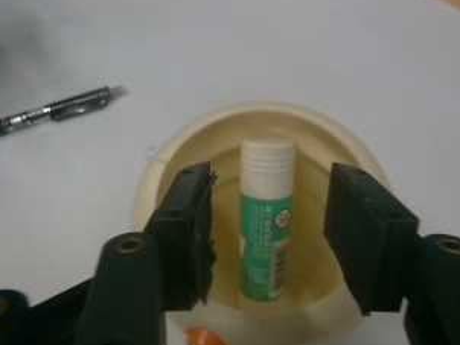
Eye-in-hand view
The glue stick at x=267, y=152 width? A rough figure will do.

0.02 m

